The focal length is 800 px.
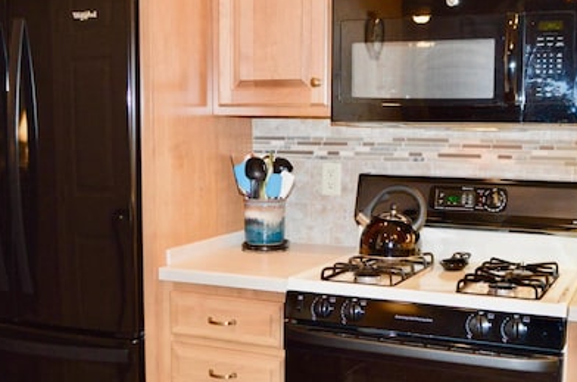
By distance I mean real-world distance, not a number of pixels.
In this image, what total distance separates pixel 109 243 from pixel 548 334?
1248mm

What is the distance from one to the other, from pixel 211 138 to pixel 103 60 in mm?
452

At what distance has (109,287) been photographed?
236 cm

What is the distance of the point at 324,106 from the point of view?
94.7 inches

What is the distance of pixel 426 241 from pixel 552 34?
798 mm

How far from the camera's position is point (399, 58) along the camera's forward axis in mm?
2271

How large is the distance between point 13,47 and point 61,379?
1016mm

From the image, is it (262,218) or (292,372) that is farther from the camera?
(262,218)

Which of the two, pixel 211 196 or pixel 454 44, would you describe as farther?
pixel 211 196

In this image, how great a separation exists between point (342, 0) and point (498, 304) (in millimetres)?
998

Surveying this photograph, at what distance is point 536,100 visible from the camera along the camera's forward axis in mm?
2095

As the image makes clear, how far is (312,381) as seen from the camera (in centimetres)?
215

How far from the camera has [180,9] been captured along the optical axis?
2.40 metres

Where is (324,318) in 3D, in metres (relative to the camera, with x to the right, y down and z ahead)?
(0.10, 0.34, 2.12)

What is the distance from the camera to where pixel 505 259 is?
246cm

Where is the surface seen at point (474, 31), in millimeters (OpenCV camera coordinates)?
(508, -435, 2167)

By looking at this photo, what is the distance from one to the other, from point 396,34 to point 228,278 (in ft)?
2.76

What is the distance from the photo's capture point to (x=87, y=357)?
2404 mm

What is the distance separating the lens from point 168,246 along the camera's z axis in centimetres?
241

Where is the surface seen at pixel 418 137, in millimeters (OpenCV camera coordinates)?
(430, -177, 2620)
